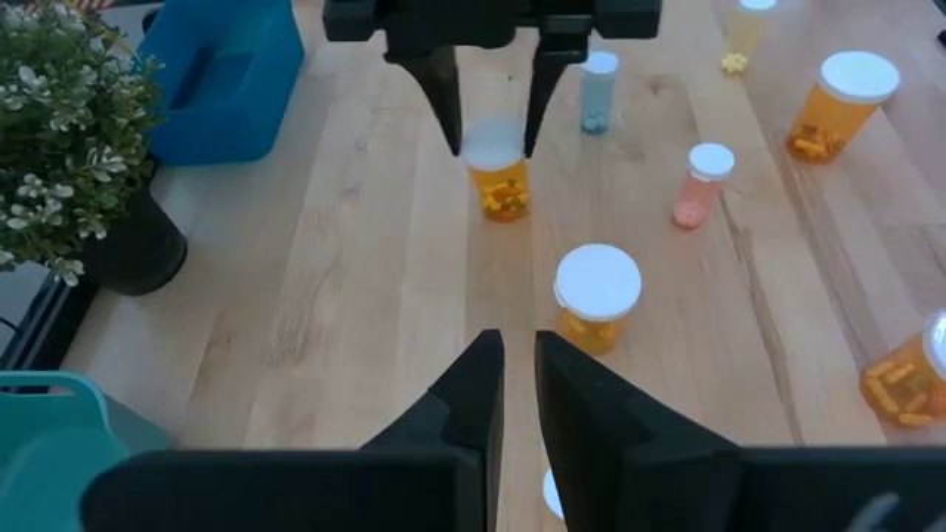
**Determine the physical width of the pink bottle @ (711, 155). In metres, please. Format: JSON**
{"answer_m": 0.023}

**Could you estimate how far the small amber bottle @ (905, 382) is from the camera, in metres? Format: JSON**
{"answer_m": 0.243}

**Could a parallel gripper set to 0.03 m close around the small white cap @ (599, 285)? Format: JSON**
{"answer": false}

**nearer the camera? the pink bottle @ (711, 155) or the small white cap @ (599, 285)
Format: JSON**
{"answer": "small white cap"}

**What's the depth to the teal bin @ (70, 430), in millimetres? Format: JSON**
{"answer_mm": 311}

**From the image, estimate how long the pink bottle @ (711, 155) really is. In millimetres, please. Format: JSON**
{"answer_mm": 63}

